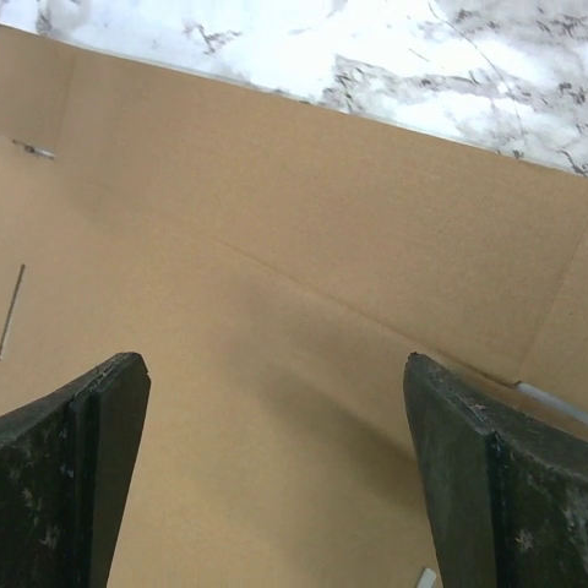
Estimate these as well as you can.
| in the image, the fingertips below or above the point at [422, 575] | Above |
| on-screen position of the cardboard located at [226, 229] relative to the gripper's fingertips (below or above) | Above |
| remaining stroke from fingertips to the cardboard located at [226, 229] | 8 centimeters |
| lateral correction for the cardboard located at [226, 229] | Left by 2 centimeters |
